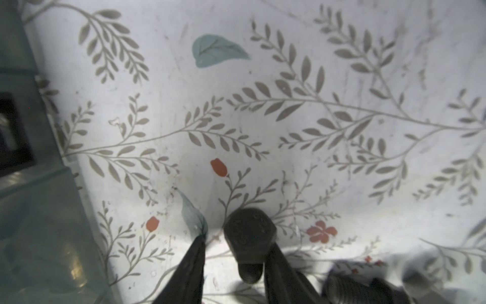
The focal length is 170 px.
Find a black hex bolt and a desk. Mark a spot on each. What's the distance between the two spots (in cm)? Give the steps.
Black hex bolt: pixel (249, 231), depth ≈ 8.2 cm
Desk: pixel (315, 78), depth ≈ 7.1 cm
Difference across the image ≈ 7.0 cm
Depth difference = 8.2 − 7.1 = 1.1 cm
Straight-line distance = √(difference across the image² + depth difference²) = √(7.0² + 1.1²) = 7.1 cm
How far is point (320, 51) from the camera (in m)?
0.068
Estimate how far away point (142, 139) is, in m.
0.082
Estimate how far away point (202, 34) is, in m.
0.069
